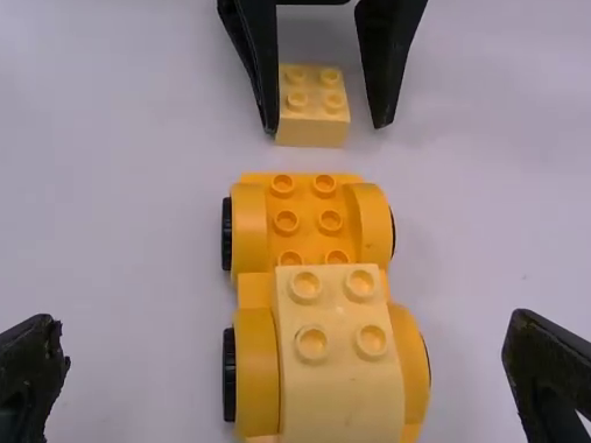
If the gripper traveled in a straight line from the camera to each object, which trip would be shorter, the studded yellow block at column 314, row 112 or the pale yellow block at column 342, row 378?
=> The pale yellow block.
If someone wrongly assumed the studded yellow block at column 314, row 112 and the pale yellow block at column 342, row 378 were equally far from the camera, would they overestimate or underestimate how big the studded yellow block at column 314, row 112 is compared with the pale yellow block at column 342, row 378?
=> Underestimate.
